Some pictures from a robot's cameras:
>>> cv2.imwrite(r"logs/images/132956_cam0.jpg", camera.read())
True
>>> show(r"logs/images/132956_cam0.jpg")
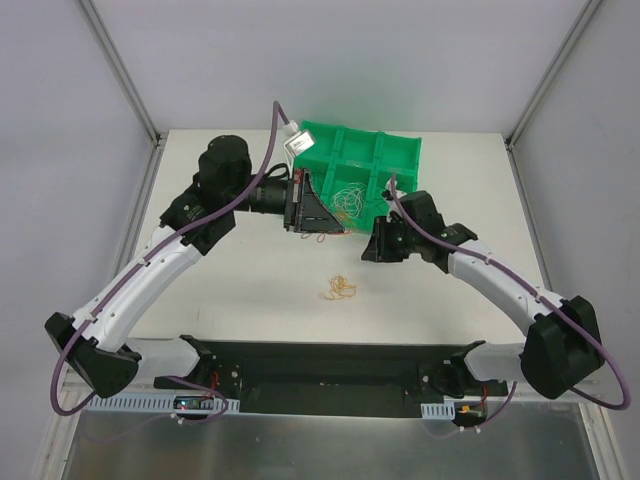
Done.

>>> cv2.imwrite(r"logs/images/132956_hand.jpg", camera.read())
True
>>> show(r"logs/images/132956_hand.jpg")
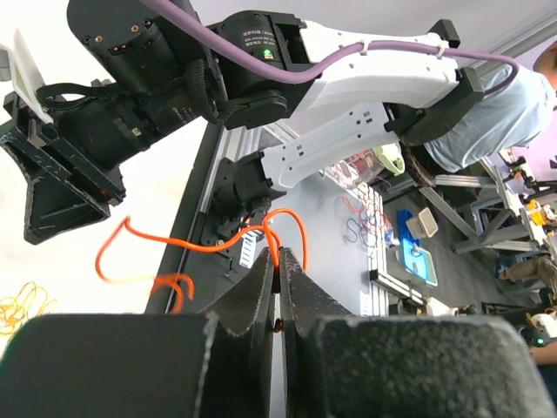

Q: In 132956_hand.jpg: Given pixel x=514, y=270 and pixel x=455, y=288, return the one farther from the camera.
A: pixel x=514, y=270
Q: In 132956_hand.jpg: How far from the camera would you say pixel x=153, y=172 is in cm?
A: approximately 56.5 cm
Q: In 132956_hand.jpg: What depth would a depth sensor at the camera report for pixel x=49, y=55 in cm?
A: approximately 50.9 cm
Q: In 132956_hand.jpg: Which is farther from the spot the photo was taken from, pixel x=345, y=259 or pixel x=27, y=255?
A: pixel x=345, y=259
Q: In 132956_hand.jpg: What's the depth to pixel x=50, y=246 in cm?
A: approximately 42.4 cm
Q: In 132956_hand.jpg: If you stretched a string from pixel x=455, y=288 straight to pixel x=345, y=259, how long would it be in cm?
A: approximately 308.4 cm
